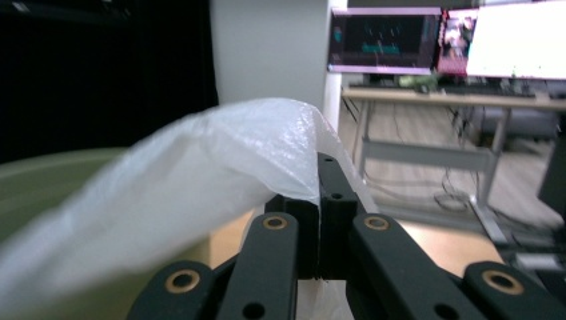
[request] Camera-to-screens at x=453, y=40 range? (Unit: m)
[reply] 1.56 m
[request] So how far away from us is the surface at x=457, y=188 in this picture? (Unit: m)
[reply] 2.06 m
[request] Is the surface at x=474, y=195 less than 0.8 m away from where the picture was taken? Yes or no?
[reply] No
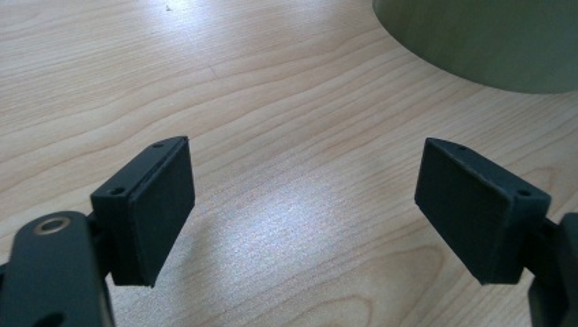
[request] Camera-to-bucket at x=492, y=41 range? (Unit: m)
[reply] 0.15 m
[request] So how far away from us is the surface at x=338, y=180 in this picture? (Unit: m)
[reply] 0.13 m
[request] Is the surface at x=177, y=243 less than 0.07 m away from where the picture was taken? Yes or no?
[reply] No
